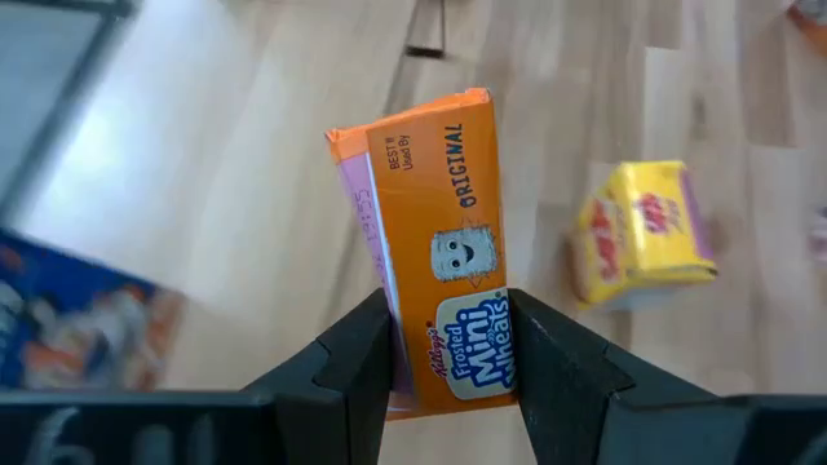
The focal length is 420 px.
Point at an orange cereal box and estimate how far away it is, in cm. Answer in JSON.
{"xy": [415, 159], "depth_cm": 8.7}
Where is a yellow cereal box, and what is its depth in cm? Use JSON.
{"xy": [641, 252], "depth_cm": 23.6}
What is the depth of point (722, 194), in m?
0.371
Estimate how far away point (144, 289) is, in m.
0.190
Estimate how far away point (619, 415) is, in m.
0.055
